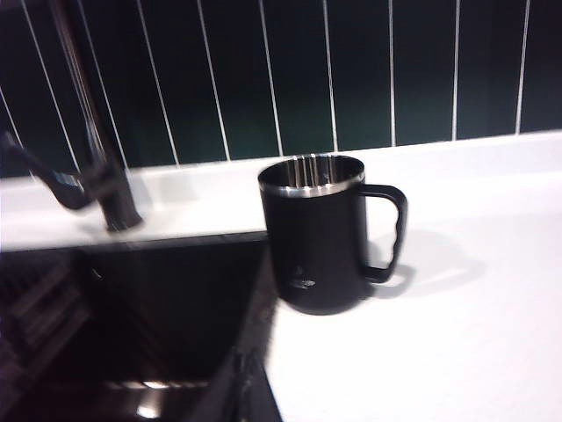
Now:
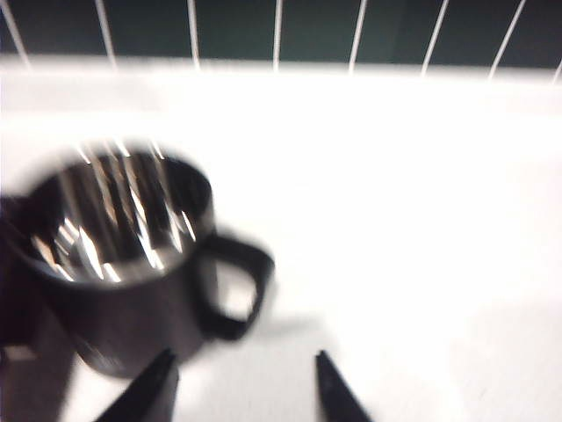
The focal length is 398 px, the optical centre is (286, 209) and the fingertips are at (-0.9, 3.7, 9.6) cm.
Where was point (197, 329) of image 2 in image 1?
[355, 269]
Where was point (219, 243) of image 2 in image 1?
[367, 186]
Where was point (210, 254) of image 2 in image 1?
[361, 196]
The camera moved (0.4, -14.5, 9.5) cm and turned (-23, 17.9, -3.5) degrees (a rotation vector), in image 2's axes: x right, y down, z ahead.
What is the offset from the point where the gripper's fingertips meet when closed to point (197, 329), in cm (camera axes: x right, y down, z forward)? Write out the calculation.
Match in image 1: (355, 269)
Lens distortion: small
Without the rotation = (355, 269) rotated by (23, -17.9, 3.5) degrees = (229, 106)
Disparity in y = 106 - 329 = -223 px
Pixels from centre = 106 - 209 = -103 px
Depth = (focal length · move down - pixels from centre · move ahead) / disparity = (398 · (-14.5) - (-103) · 9.5) / (-223) = (-5771 - (-978.5)) / (-223) = -4792.5 / (-223) = 21.5 cm
Right of the camera = (x - centre x) · depth / focal length = (197 - 286) · 21.5 / 398 = -4.8 cm
Down from the camera = (y - centre y) · depth / focal length = (329 - 209) · 21.5 / 398 = 6.5 cm
Offset = (right, down, depth) - fingertips = (-4.8, 6.5, 21.5) - (-0.9, 3.7, 9.6) = (-3.9, 2.8, 11.9) cm
If I closed now, would that point be between the fingertips? no
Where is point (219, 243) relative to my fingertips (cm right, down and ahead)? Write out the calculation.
Match in image 1: (367, 186)
Lens distortion: small
Without the rotation = (367, 186) rotated by (23, -17.9, 3.5) degrees = (248, 15)
Disparity in y = 15 - 243 = -228 px
Pixels from centre = 15 - 209 = -194 px
Depth = (focal length · move down - pixels from centre · move ahead) / disparity = (398 · (-14.5) - (-194) · 9.5) / (-228) = (-5771 - (-1843)) / (-228) = -3928 / (-228) = 17.2 cm
Right of the camera = (x - centre x) · depth / focal length = (219 - 286) · 17.2 / 398 = -2.9 cm
Down from the camera = (y - centre y) · depth / focal length = (243 - 209) · 17.2 / 398 = 1.5 cm
Offset = (right, down, depth) - fingertips = (-2.9, 1.5, 17.2) - (-0.9, 3.7, 9.6) = (-2.0, -2.2, 7.6) cm
If I closed now, would that point be between the fingertips? no
